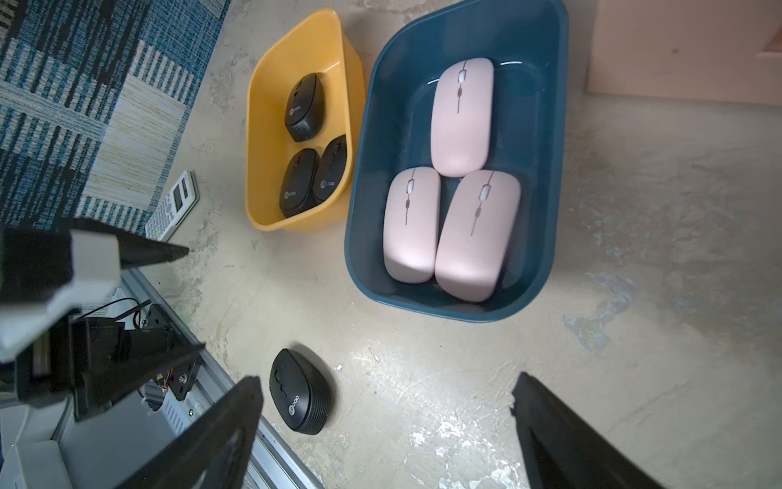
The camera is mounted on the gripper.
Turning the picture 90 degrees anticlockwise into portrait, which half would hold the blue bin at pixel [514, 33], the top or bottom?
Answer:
top
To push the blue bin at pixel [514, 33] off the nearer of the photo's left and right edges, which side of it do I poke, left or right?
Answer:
left
